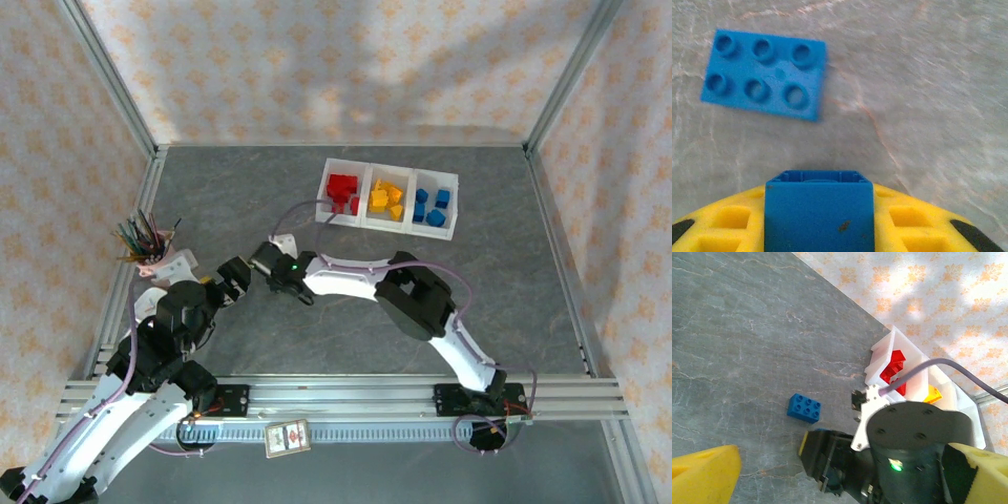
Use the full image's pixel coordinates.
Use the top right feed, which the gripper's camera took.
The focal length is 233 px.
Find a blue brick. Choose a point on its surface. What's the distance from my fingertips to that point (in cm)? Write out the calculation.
Where the fingertips would meet: pixel (821, 194), depth ≈ 9.3 cm
Blue brick: pixel (818, 217), depth ≈ 6.5 cm
Ahead = object depth - fingertip depth = 6.5 - 9.3 = -2.8 cm
Right of the fingertips ≈ -0.1 cm
Down from the fingertips ≈ -0.5 cm
Straight-line distance = √(ahead² + right² + down²) = √((-2.8)² + (-0.1)² + (-0.5)²) = 2.8 cm
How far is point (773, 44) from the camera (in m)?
0.090
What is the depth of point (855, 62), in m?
0.109
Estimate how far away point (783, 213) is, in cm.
6.5
